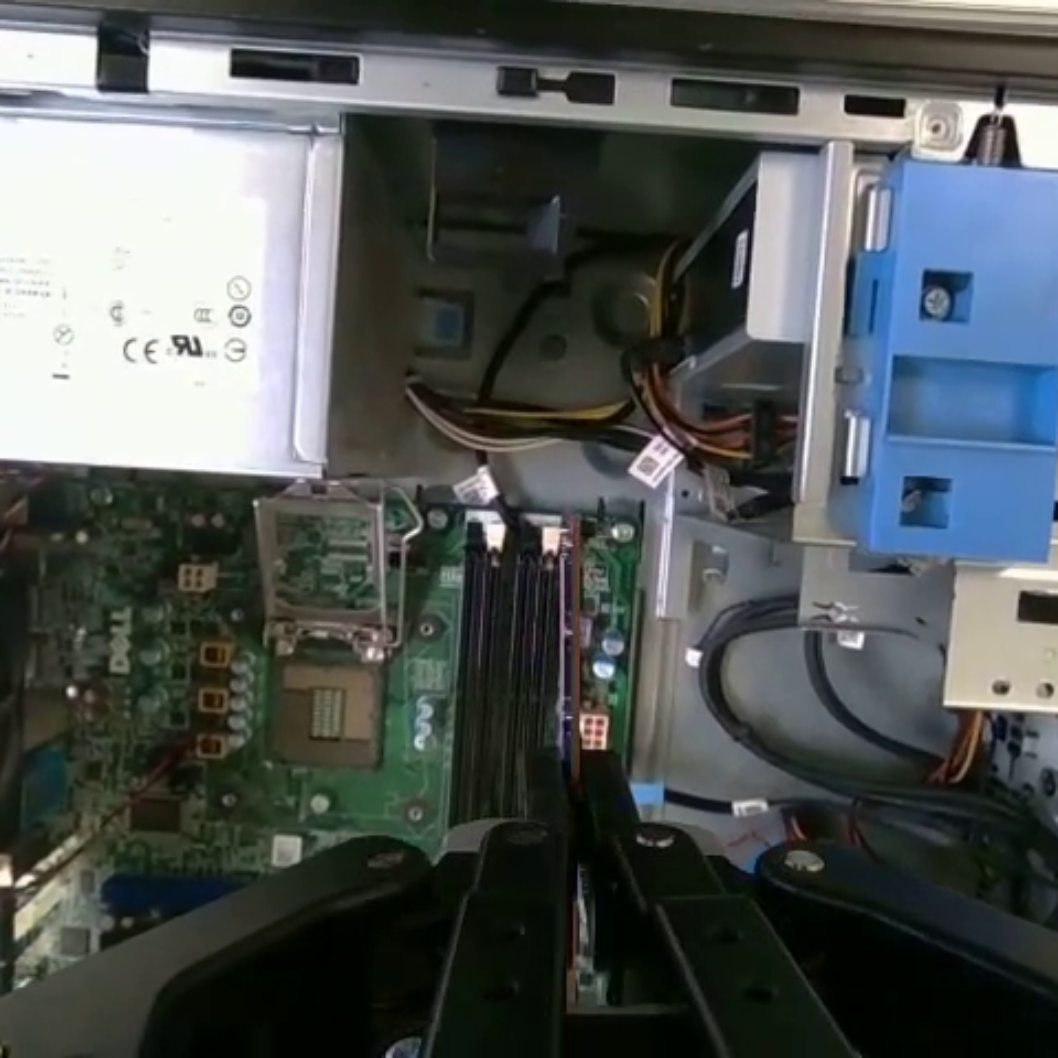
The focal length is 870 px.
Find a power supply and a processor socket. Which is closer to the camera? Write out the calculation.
Power supply: at (47, 276), depth ≈ 19.2 cm
Processor socket: at (327, 631), depth ≈ 33.4 cm
Compare the depths: 19.2 < 33.4
Closer: power supply
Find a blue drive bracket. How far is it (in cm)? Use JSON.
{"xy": [962, 364], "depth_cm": 18.4}
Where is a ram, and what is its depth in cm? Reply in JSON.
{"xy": [571, 662], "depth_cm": 33.4}
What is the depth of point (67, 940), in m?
0.351
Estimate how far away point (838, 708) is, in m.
0.327
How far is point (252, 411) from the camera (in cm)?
19.4
